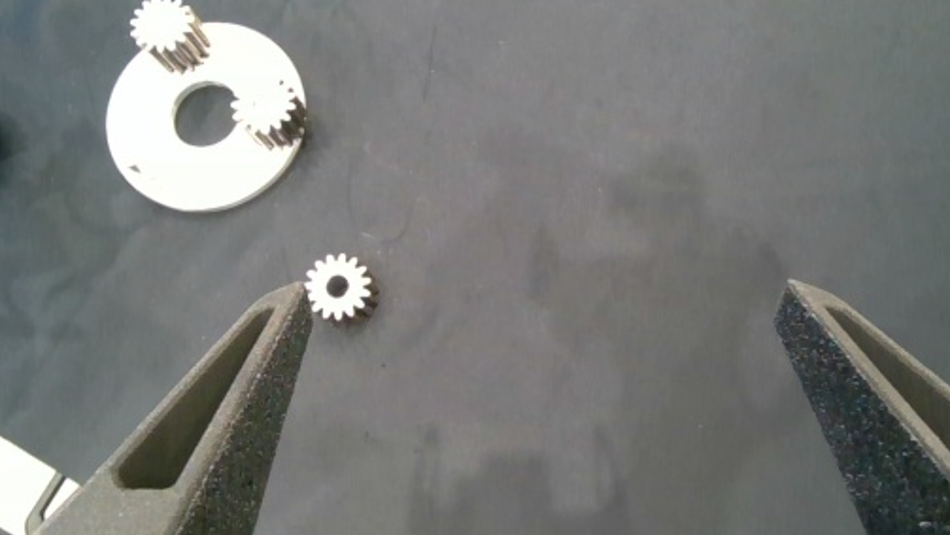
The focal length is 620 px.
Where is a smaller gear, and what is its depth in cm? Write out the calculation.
Location: (339, 284)
Edge pixels: (335, 258), (347, 319)
Apparent size = sqrt((347 - 335)^2 + (319 - 258)^2) = 62 px
True size ≈ 3.9 cm
Distance from the camera = focal length * true size / apparent size = 620 * 3.9 / 62 = 39.0 cm
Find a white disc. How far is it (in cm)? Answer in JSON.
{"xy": [197, 178], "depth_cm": 41.7}
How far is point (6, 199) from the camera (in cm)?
42.7
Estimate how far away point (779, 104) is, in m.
0.418
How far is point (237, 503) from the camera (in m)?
0.090
